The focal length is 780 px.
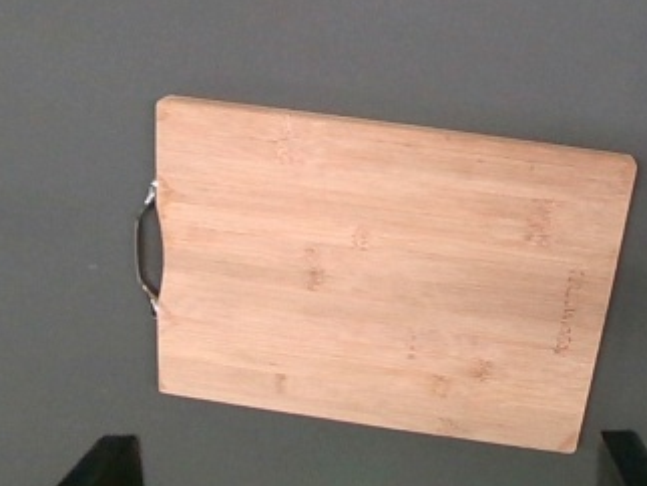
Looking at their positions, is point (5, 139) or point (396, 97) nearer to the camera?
point (396, 97)

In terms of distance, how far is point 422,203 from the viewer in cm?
53.8

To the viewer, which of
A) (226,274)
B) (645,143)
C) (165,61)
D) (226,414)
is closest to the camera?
(645,143)

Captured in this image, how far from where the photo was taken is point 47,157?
597mm

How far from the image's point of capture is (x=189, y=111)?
0.55 m

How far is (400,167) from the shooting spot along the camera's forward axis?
1.744ft

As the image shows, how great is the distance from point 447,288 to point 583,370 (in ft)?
0.39

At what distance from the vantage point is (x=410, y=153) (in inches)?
20.72

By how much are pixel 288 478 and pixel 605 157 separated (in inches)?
14.55

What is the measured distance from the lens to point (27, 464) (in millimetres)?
713

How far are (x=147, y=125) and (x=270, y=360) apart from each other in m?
0.20

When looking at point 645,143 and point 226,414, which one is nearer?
point 645,143

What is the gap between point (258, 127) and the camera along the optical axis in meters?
0.54

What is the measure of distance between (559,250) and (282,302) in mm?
207

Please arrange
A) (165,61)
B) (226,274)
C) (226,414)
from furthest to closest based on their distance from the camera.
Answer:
(226,414)
(226,274)
(165,61)

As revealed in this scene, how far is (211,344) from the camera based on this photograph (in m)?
0.62

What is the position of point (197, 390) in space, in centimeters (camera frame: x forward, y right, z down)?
(64.0, -9.7, 11.5)

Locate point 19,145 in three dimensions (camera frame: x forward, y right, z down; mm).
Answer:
(598, -221, -73)

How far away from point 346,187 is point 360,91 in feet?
0.22

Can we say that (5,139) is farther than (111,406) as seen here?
No

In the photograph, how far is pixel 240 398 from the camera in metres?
0.63

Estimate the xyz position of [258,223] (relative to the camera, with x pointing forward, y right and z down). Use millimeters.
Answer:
(571, -45, -14)

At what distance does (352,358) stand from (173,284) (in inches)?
5.72
